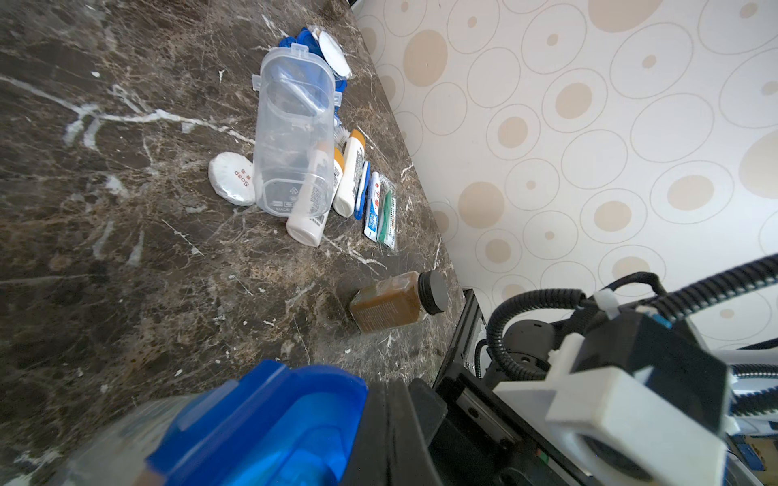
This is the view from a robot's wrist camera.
the round white soap packet at (231,169) range from camera ... 236 mm
lens-to-small brown jar distance ... 285 mm
the small brown jar size along longest axis ... 111 mm
